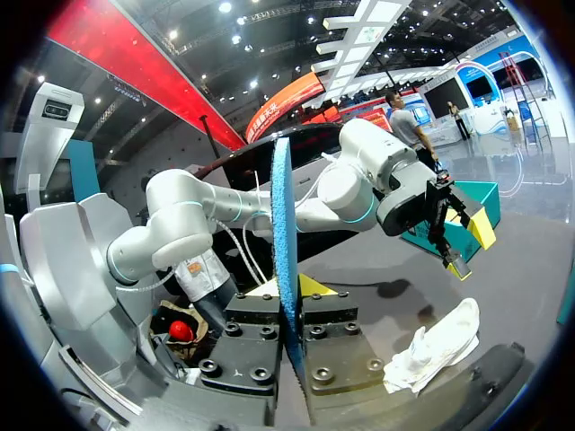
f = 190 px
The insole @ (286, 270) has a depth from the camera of 0.086 m.
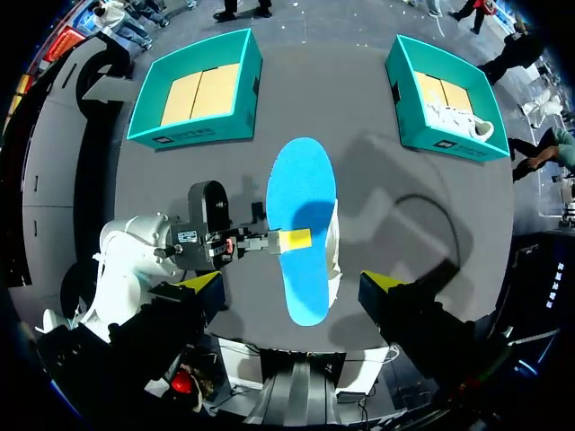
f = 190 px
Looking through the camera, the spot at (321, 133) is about 0.454 m away.
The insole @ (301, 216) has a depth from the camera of 0.230 m.
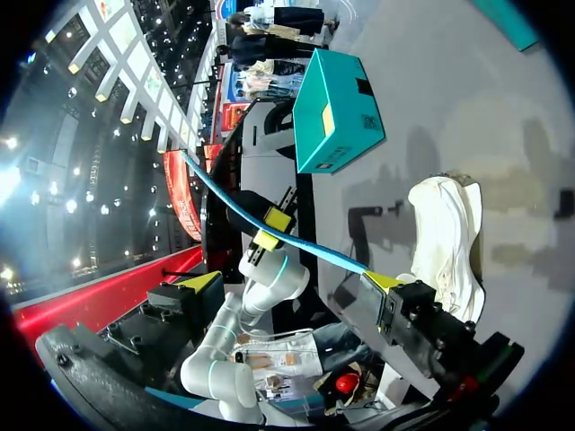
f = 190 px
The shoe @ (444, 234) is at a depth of 0.178 m.
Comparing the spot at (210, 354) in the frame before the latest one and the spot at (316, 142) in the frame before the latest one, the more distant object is the spot at (210, 354) in the frame before the latest one.
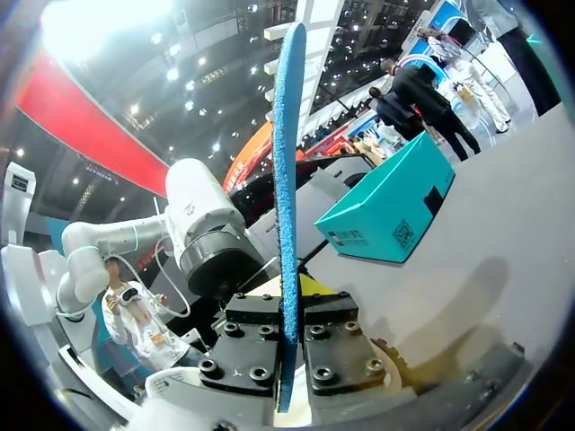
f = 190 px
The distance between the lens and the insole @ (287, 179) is 0.077 m.
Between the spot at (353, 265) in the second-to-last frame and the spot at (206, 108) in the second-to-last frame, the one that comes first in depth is the spot at (353, 265) in the second-to-last frame.
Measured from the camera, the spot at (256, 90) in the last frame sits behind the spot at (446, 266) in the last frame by 5.712 m.
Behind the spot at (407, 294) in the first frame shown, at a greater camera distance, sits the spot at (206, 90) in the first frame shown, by 4.606 m.
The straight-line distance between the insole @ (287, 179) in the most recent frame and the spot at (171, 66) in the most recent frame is 6.045 m.
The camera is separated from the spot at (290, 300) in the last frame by 0.078 m.
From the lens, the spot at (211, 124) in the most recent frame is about 5.706 m away.
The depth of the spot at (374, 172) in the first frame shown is 0.288 m.
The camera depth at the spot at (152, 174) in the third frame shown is 5.586 m.
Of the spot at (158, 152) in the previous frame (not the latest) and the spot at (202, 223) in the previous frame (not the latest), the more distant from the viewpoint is the spot at (158, 152) in the previous frame (not the latest).
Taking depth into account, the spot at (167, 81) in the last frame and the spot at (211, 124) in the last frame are 2.313 m apart.
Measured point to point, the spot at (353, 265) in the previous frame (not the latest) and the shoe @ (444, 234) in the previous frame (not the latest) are 0.129 m apart.
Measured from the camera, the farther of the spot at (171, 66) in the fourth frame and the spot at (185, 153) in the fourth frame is the spot at (185, 153) in the fourth frame.
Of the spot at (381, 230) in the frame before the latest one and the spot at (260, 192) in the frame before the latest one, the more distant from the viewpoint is the spot at (260, 192) in the frame before the latest one.
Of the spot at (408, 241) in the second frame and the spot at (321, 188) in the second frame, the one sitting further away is the spot at (408, 241) in the second frame.
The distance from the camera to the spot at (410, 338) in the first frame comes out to 0.288 m.
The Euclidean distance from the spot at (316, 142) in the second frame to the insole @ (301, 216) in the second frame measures 0.104 m.
